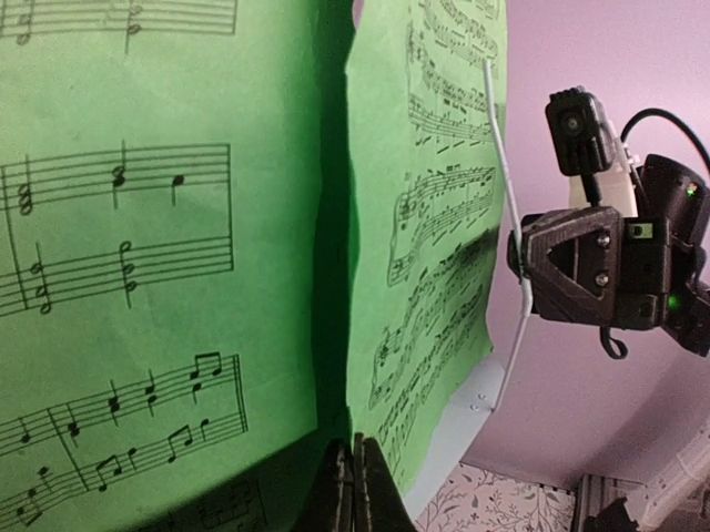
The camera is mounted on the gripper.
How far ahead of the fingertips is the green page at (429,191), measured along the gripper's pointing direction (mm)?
70 millimeters or so.
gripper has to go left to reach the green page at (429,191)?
Nope.
